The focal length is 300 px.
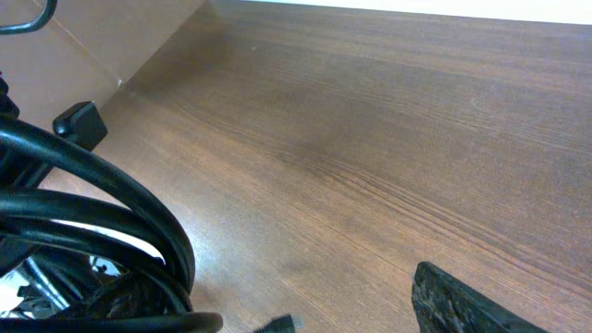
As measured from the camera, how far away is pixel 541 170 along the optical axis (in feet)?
1.28

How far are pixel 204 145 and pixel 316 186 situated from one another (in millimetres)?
281

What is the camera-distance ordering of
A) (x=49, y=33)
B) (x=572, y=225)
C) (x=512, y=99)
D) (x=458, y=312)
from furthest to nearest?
(x=49, y=33), (x=512, y=99), (x=572, y=225), (x=458, y=312)

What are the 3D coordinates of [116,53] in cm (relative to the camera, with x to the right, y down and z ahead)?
(-50.8, -32.3, 85.2)

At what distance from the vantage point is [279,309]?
41.8cm

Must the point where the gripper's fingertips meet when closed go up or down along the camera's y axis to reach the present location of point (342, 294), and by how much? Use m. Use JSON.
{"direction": "down", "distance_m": 0.137}

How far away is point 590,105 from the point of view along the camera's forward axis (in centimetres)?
41.2

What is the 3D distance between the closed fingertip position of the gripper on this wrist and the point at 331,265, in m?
0.35

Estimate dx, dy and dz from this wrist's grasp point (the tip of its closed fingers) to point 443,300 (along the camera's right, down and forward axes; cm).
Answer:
(3.8, -0.1, -2.0)

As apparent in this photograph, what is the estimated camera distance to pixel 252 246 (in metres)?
0.48

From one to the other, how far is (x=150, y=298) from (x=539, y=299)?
41.1 cm

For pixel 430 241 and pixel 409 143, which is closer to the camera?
pixel 430 241

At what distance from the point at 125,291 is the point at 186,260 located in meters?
0.03

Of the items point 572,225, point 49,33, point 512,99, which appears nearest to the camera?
point 572,225

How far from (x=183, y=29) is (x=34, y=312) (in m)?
0.87

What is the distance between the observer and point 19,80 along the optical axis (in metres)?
0.72

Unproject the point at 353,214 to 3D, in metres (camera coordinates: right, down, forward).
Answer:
(0.091, 0.072, 0.451)

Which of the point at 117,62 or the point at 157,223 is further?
the point at 117,62

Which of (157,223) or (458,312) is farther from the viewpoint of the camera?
(157,223)

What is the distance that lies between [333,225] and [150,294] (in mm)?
391

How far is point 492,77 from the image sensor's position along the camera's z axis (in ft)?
1.60

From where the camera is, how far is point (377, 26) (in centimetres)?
64.6

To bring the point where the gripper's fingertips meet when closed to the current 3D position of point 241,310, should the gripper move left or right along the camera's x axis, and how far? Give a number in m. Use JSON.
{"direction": "left", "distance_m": 0.075}

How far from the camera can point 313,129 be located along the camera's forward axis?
0.56 metres

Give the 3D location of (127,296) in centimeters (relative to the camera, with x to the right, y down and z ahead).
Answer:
(-3.9, 3.0, 6.9)

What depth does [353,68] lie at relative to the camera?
1.986ft

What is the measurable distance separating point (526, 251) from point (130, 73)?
3.341ft
